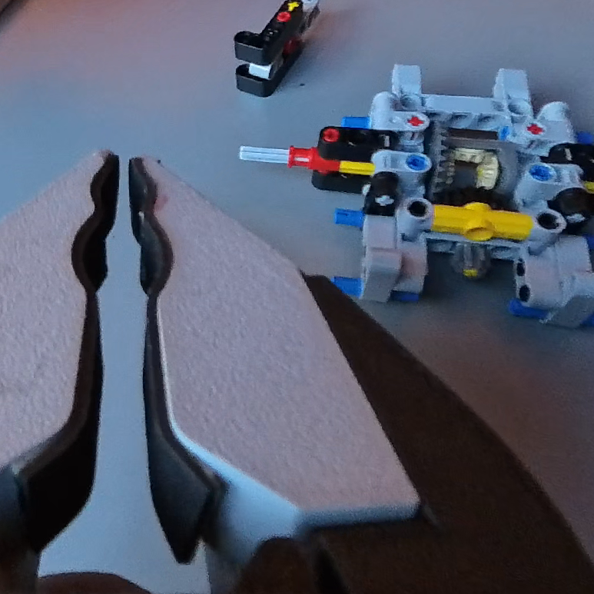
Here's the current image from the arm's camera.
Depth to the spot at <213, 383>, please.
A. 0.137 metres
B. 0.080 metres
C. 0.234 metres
B
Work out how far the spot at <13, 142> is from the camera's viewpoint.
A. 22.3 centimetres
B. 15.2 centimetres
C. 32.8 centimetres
A
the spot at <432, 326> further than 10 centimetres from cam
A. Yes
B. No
A
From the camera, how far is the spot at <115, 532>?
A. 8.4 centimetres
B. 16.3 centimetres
B
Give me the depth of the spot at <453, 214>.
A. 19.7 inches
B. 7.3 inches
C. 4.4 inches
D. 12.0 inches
B
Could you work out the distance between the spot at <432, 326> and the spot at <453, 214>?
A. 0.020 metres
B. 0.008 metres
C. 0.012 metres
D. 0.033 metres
D
